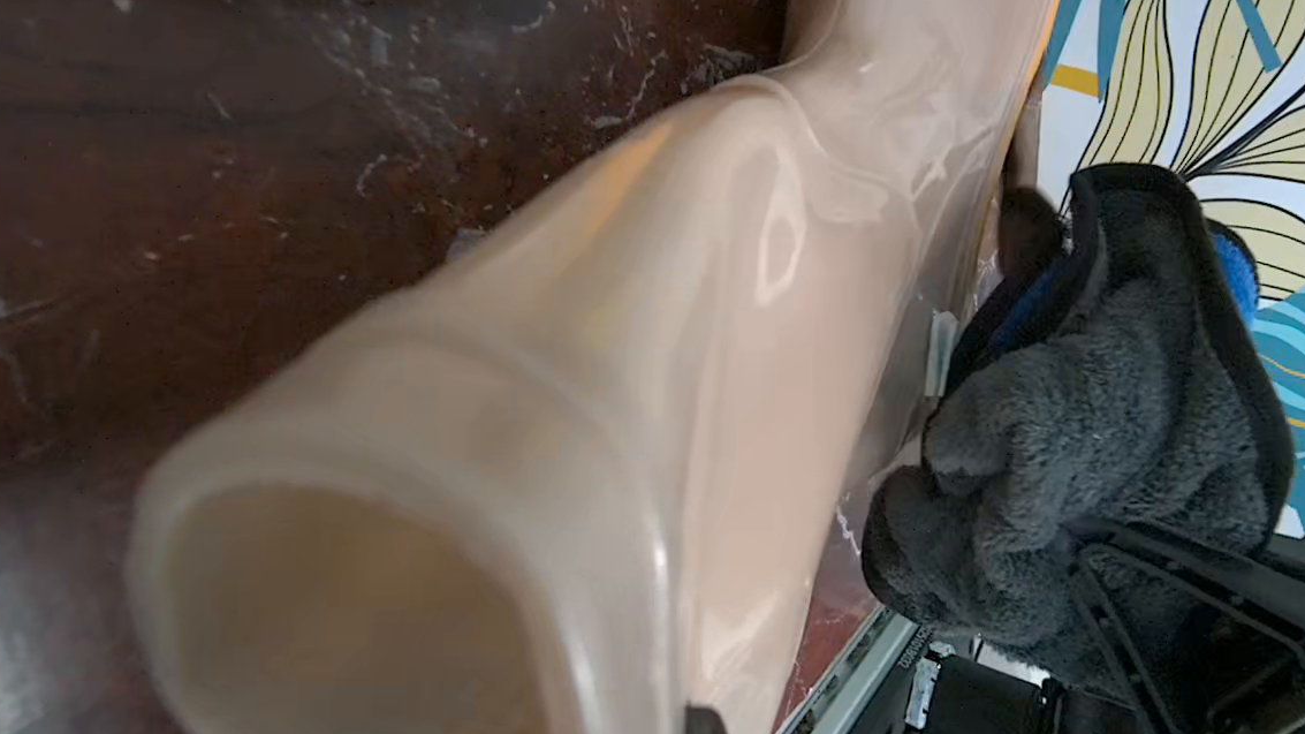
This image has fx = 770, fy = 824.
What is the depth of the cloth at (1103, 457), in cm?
21.9
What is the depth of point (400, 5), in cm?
15.7
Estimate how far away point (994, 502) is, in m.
0.224
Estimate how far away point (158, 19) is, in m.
0.124
